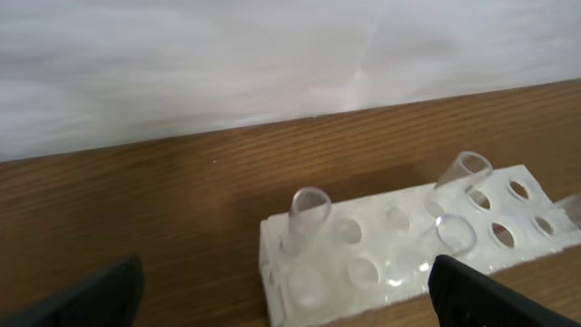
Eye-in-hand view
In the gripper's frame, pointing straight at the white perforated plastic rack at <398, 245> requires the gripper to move down.
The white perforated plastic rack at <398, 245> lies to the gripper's right.
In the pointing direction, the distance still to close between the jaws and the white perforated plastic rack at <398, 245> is 53 millimetres.
